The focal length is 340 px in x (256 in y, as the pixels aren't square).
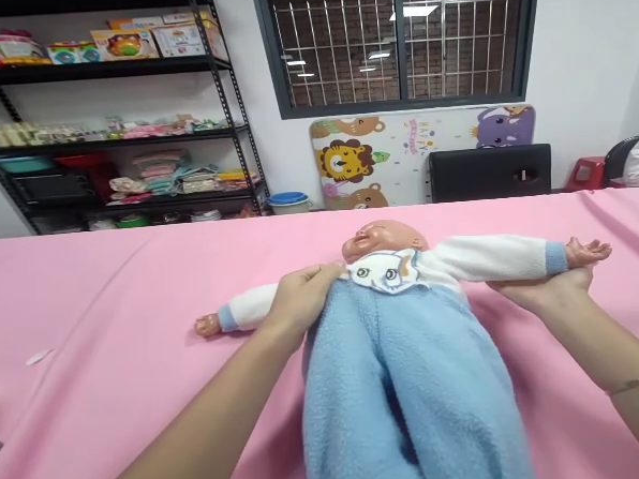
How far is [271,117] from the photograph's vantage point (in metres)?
2.17

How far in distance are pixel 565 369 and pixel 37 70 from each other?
2.93 meters

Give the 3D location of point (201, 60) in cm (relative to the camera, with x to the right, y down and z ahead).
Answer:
(-57.9, -118.6, 169.6)

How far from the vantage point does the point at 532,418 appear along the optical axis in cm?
29.6

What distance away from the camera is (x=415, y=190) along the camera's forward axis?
91.37 inches

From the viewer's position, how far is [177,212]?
255.7cm

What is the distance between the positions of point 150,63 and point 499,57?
232.1 cm

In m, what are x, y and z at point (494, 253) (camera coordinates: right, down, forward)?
(0.195, 0.020, 0.359)

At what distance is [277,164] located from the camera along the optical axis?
93.48 inches

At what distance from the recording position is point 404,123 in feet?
6.97

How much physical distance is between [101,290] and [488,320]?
60.6 cm

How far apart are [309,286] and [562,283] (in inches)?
9.71

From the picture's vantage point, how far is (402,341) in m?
0.30

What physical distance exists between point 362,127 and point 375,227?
188.8 centimetres

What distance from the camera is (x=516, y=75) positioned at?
203.3 centimetres

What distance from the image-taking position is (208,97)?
2.19m

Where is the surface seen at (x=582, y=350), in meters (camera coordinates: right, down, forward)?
(0.219, 0.123, 0.269)

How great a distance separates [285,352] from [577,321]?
253 mm
